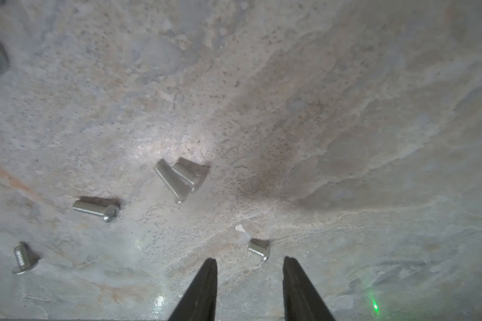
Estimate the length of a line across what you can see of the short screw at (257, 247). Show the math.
Real size: about 1.5 cm
Edge pixels: (250, 241), (269, 256)
Apparent size = sqrt((269 - 250)^2 + (256 - 241)^2) = 24 px
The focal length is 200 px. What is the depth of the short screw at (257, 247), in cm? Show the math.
Distance = focal length * real size / apparent size = 200 * 1.5 / 24 = 12.5 cm
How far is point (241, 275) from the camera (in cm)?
14.3
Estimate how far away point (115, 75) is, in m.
0.086
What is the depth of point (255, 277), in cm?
14.4
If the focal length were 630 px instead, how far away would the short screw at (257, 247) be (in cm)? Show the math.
Distance = focal length * real size / apparent size = 630 * 1.5 / 24 = 39.4 cm
